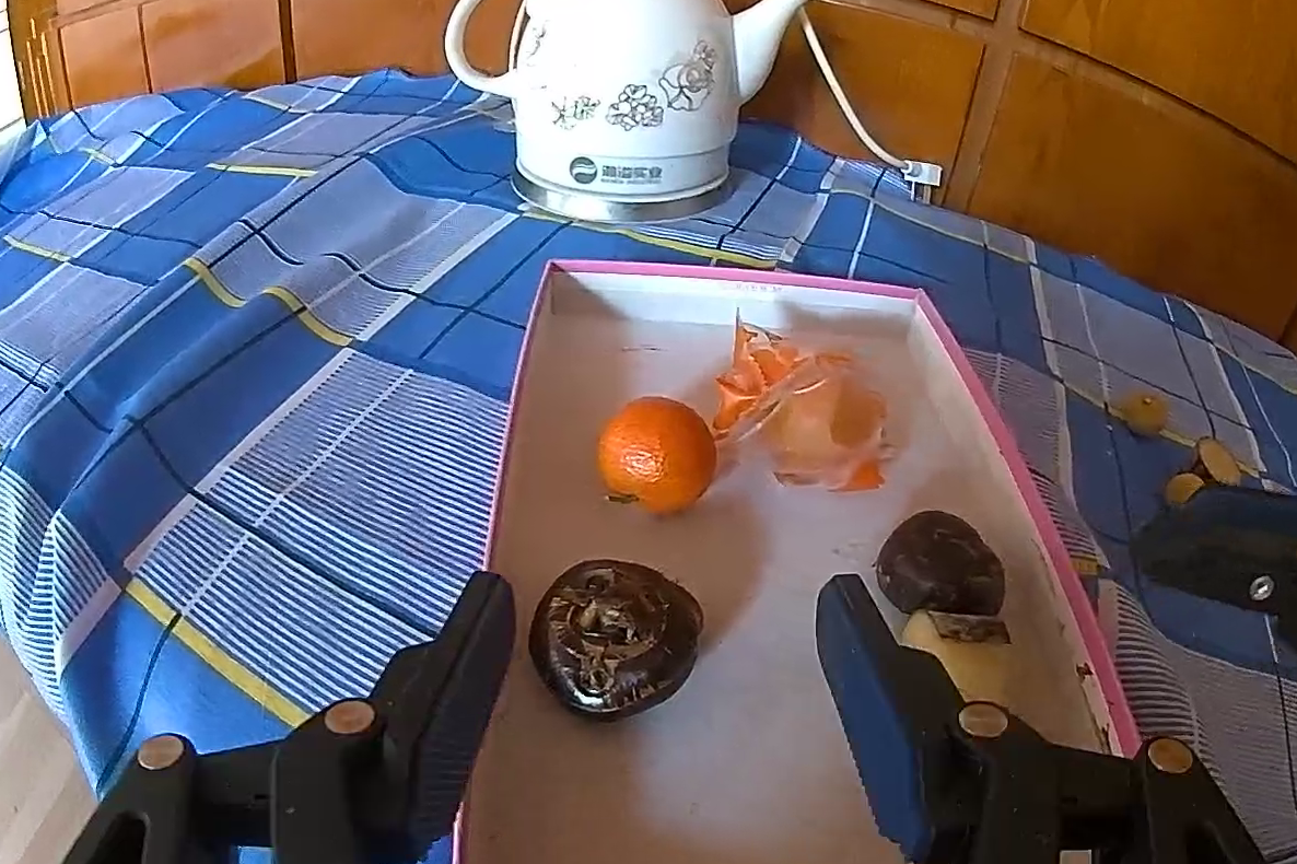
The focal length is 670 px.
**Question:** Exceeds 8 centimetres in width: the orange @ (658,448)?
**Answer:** no

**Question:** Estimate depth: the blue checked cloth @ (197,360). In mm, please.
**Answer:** 248 millimetres

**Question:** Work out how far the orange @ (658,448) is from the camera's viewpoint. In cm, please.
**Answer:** 21.2 centimetres

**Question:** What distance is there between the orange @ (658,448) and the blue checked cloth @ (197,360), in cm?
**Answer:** 21.2 centimetres

